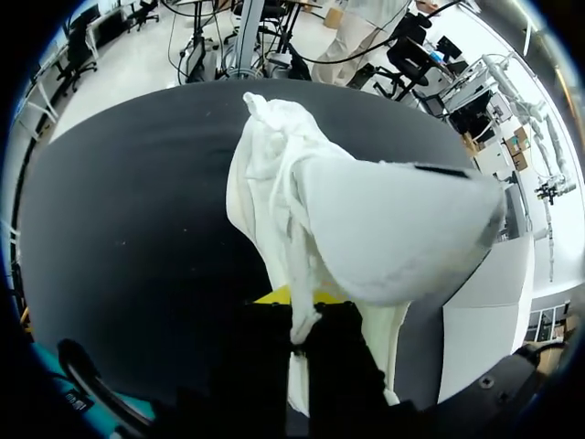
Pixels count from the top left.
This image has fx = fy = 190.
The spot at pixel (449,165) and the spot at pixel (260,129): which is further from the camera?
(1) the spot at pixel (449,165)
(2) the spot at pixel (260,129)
(1) the spot at pixel (449,165)
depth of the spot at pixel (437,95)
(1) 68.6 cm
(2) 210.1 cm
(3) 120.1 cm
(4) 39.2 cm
(3) 120.1 cm
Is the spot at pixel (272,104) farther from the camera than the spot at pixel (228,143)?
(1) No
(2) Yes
(1) No
